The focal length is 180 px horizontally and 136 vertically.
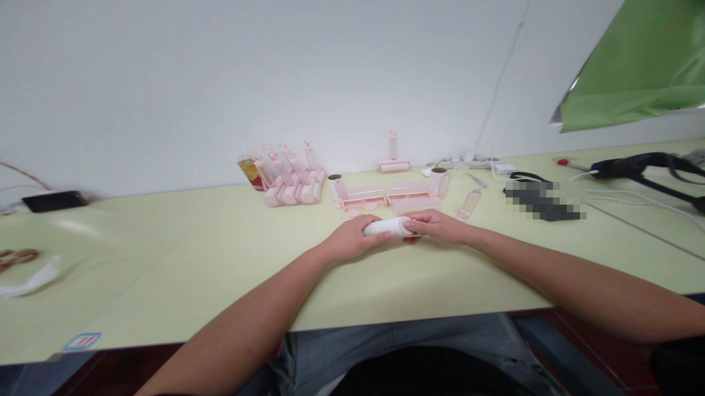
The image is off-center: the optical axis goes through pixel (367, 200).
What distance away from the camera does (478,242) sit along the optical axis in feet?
0.929

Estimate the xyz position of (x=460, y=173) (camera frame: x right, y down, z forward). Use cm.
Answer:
(31.8, -12.4, 61.5)

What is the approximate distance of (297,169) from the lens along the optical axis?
51.9cm

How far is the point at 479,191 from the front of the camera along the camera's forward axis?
1.229 feet

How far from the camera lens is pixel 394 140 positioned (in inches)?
24.23

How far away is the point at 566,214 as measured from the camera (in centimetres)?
39.5

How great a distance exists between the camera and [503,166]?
0.609 metres

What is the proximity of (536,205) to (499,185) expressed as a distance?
0.128 metres

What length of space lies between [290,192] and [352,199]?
0.614ft

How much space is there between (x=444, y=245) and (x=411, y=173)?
38.3 centimetres

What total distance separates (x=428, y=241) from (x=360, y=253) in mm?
157

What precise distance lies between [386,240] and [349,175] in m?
0.468

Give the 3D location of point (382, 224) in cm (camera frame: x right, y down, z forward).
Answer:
(2.9, 6.2, 34.4)

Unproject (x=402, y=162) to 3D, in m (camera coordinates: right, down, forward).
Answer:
(0.133, -0.191, 0.681)

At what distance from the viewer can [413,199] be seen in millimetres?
505

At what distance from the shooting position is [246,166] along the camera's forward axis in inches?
23.18

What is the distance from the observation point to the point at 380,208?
0.491 metres

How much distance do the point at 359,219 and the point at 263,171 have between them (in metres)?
0.369
